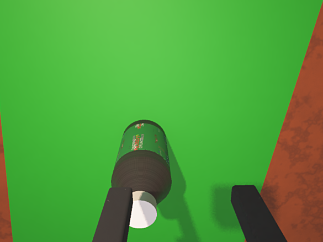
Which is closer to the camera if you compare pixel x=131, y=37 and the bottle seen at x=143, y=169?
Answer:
The bottle seen at x=143, y=169 is nearer.
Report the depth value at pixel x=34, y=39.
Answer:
Depth: 306 mm.
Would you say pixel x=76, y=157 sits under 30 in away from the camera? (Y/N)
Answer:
Y.
